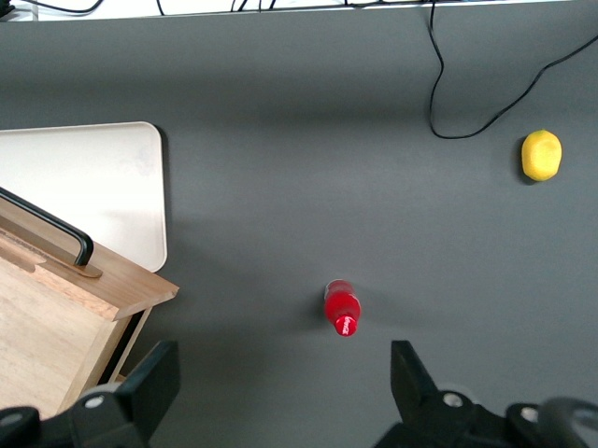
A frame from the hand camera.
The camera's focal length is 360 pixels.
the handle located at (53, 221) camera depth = 0.381 m.
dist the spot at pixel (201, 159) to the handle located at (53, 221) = 0.291 m.
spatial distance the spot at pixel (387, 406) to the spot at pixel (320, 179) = 0.419 m.
